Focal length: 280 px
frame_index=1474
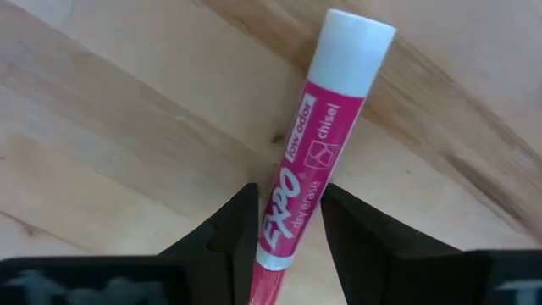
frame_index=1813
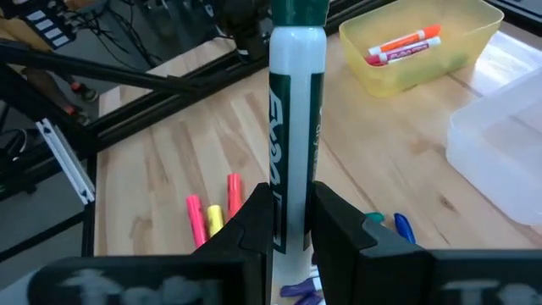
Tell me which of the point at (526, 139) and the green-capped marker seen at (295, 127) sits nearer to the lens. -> green-capped marker seen at (295, 127)
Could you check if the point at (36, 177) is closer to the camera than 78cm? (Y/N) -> Y
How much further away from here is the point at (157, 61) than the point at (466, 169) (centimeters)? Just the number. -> 128.4
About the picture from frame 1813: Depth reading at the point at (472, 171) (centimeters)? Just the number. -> 29.5
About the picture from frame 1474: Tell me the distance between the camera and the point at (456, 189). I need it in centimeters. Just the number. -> 10.5
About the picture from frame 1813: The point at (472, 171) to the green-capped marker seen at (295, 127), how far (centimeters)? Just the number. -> 30.0
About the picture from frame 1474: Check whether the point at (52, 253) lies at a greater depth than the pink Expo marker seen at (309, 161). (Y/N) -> Y
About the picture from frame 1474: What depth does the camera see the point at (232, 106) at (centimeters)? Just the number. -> 9.2
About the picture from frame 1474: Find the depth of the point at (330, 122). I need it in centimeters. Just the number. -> 7.6
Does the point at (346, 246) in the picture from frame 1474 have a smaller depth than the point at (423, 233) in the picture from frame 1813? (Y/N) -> Y
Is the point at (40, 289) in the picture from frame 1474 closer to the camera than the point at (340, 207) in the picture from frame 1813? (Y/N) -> Y
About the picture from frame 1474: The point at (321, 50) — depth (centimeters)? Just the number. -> 7.2
